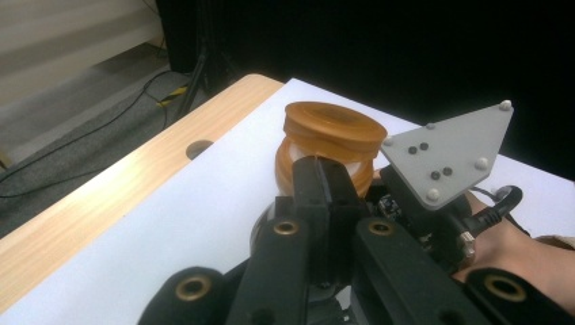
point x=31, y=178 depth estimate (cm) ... 121.4
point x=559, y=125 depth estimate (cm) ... 74.3
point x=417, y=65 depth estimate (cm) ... 85.4
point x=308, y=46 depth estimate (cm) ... 104.2
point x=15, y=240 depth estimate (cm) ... 34.3
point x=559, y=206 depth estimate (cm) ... 41.4
